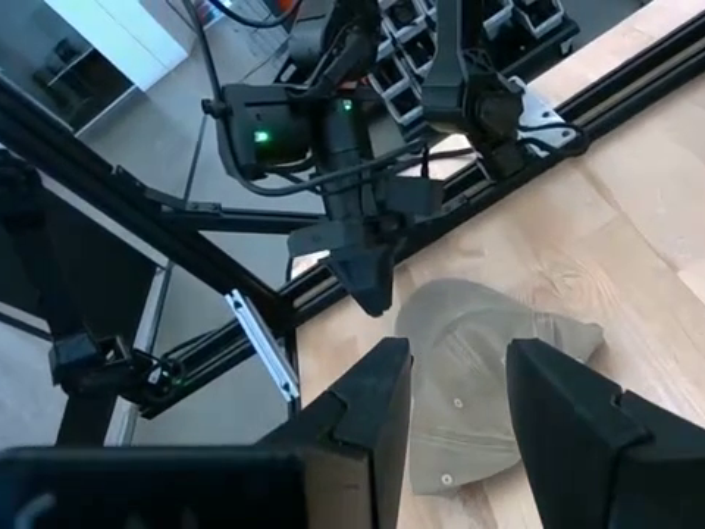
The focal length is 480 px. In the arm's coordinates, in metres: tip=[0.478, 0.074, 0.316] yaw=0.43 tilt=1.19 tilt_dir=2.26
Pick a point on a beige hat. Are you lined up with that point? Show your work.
Beige hat: at (460, 321)
Spot straight below the gripper: below the image
Offset right in the image ~ -0.115 m
Offset up in the image ~ 0.207 m
Image right, in the arm's axes = (cos(yaw), sin(yaw)) = (cos(0.43), sin(0.43)) = (0.909, 0.417)
Image up, in the arm's axes = (-sin(yaw), cos(yaw)) = (-0.417, 0.909)
Move = offset right * image right + offset up * image up = -0.115 * (0.909, 0.417) + 0.207 * (-0.417, 0.909) = (-0.191, 0.140) m
Target = tip + move = (0.478, 0.074) + (-0.191, 0.140) = (0.287, 0.214) m
Length of the move = sqrt((-0.191)**2 + 0.140**2) = 0.237 m
Lined up (within 0.02 m)? 0.237 >= 0.02, so no
